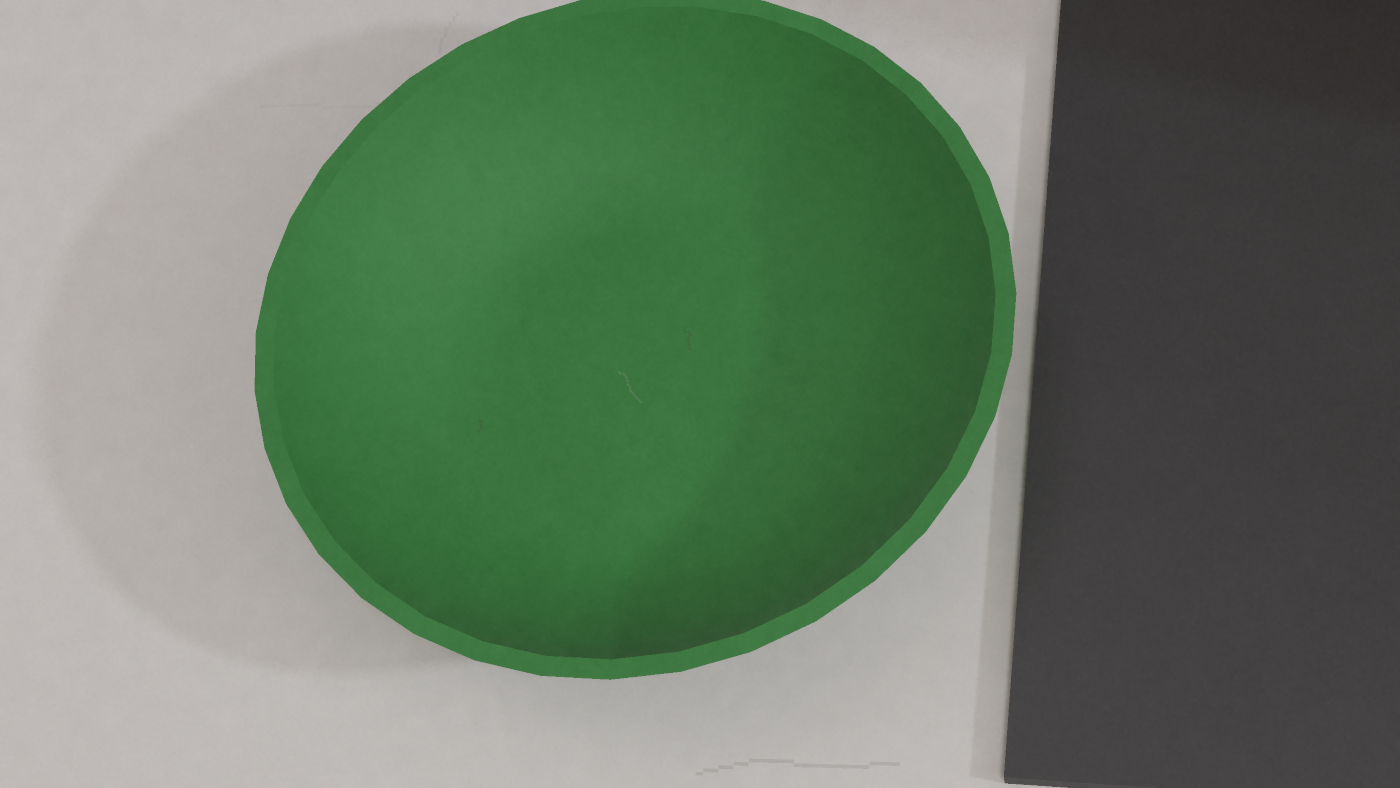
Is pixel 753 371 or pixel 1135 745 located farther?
pixel 753 371

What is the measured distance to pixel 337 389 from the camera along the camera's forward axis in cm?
39.5

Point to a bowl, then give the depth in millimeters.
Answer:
(634, 335), 403 millimeters

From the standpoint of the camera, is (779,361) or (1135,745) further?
(779,361)

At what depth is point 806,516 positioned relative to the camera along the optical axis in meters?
0.383

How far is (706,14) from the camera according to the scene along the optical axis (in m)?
0.404

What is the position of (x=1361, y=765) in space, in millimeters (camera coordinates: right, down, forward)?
(92, 51, 356)

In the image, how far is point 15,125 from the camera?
0.446 meters

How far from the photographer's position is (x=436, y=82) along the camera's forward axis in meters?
0.406

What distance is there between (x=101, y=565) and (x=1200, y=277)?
177 mm

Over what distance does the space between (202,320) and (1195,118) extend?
16.4 cm

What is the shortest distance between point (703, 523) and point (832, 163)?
0.061 meters

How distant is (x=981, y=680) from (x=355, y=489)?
0.097 metres

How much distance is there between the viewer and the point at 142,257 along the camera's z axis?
1.410ft

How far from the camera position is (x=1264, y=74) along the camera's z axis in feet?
1.334

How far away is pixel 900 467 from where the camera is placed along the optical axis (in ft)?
1.235

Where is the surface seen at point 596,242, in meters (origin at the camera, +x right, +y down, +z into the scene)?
(-0.017, -0.024, 0.412)

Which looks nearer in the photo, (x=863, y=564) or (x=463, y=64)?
(x=863, y=564)
